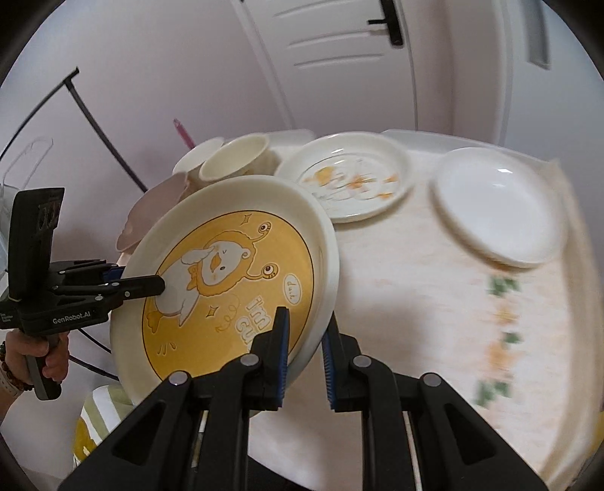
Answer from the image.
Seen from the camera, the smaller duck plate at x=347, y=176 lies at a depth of 0.277 m.
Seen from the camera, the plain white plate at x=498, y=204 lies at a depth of 0.191 m.
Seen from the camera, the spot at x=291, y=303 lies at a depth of 0.137 m.
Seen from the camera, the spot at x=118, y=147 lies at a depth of 0.526 m.
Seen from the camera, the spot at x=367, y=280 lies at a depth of 0.208 m.
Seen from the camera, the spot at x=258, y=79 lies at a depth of 0.980 m.
